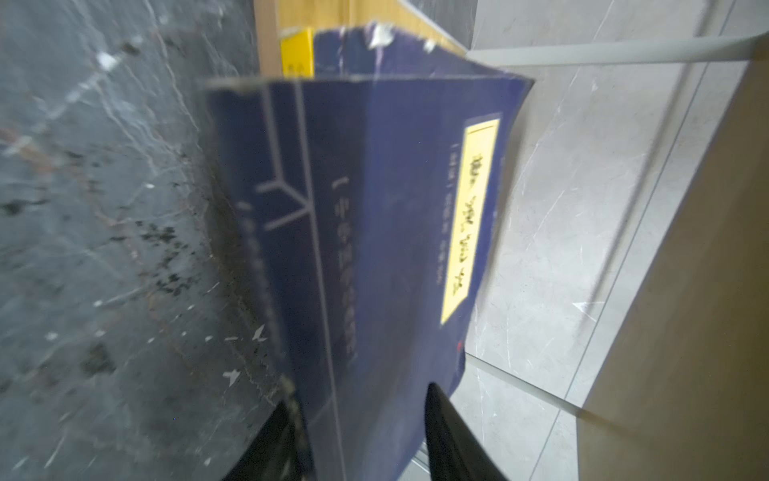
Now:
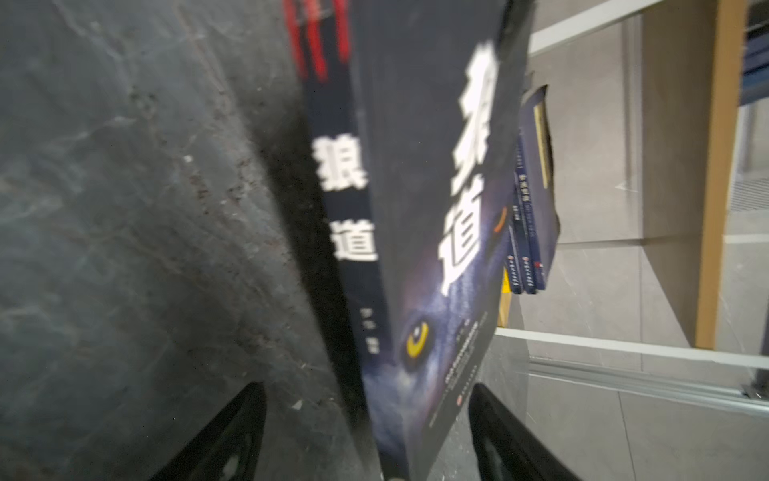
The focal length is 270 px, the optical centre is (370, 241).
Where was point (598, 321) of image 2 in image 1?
[495, 437]
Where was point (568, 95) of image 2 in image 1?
[566, 160]
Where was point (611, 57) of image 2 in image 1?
[639, 134]
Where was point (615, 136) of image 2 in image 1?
[599, 242]
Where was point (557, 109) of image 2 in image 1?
[545, 173]
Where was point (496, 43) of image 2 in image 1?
moved
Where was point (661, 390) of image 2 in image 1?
out of view
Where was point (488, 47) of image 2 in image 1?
moved
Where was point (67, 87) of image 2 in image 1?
out of view
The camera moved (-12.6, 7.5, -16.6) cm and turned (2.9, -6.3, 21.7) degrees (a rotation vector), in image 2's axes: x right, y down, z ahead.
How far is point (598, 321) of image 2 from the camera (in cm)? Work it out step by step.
Match in image 1: (495, 437)
Lens distortion: small, but non-square pixels can throw off triangulation
Depth: about 63.2 cm
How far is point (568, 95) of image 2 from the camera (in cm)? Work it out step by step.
Match in image 1: (566, 160)
Lens distortion: small, but non-square pixels can throw off triangulation
Depth: about 48.5 cm
